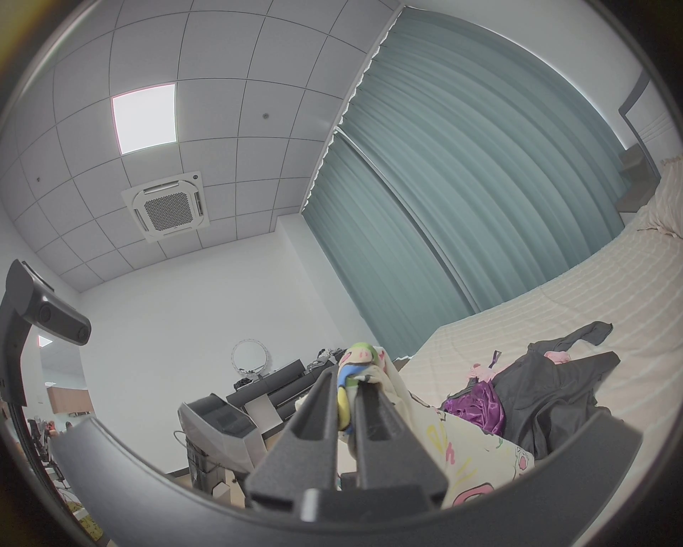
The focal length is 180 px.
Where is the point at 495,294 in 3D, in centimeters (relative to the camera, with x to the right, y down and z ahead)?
(125.3, 16.8, 122.2)

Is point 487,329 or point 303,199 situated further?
point 303,199

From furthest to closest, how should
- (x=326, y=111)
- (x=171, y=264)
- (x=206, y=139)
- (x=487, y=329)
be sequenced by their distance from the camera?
(x=171, y=264), (x=326, y=111), (x=206, y=139), (x=487, y=329)

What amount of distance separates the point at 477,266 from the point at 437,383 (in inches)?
41.80

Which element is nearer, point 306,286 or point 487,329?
point 487,329

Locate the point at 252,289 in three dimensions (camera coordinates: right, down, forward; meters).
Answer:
(-1.341, 0.245, 2.634)

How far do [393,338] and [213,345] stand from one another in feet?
7.912

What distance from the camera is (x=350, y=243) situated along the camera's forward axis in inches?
95.92

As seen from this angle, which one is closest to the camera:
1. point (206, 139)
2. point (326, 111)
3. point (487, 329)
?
point (487, 329)

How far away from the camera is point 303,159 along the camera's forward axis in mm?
2222

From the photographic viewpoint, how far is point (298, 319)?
2.695 m

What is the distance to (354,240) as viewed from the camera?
2376 millimetres

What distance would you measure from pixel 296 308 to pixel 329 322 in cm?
57.9

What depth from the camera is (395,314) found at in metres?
2.183

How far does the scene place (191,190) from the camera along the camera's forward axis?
5.406ft

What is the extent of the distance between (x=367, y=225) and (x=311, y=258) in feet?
3.747

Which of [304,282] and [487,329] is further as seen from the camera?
[304,282]

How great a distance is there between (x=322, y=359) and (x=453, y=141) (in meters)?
2.747

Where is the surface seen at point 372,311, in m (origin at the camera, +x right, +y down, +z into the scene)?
(0.434, 0.530, 2.515)

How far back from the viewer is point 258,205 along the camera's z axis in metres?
2.518

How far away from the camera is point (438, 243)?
1.513 metres

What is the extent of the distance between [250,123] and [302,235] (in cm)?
183.9

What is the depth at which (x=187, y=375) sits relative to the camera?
173.5 cm
